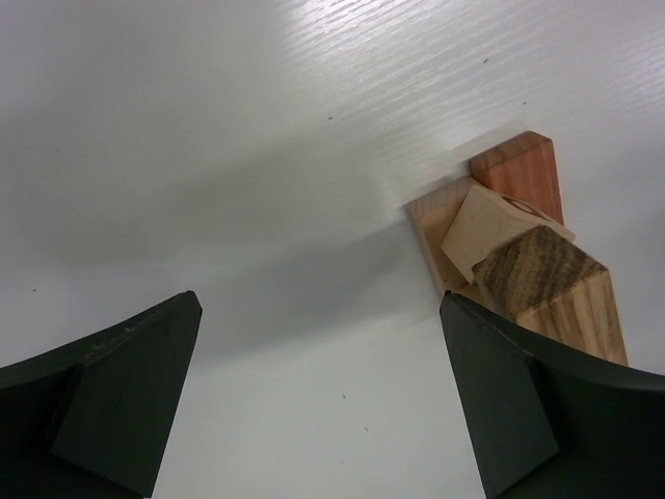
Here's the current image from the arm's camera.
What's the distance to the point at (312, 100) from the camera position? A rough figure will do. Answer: The point at (312, 100) appears at a camera distance of 15 cm.
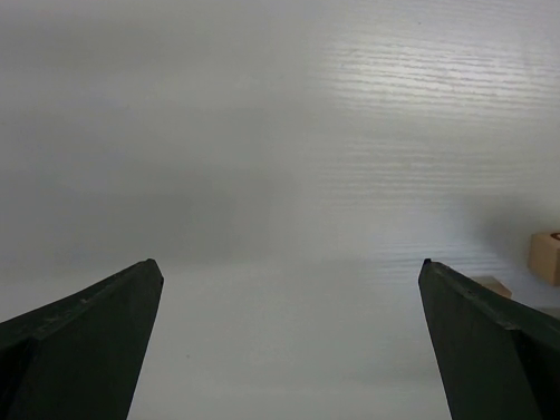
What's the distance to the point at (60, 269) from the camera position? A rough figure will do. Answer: The point at (60, 269) appears at a camera distance of 30 cm.
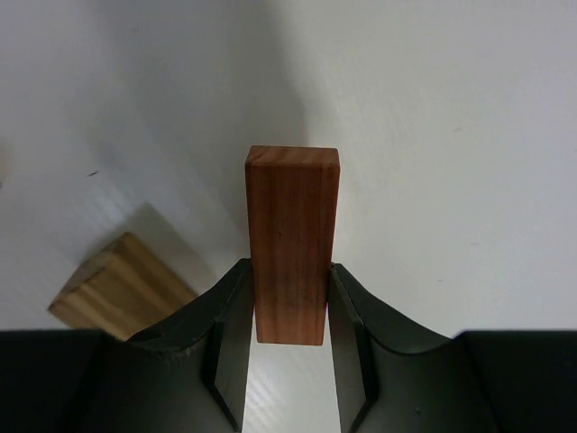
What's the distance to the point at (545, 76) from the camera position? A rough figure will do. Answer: The point at (545, 76) appears at a camera distance of 15 cm.
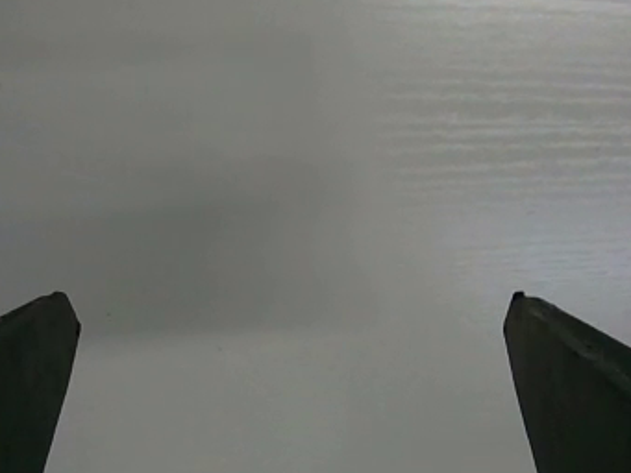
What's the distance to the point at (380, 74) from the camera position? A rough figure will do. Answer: The point at (380, 74) appears at a camera distance of 23 cm.
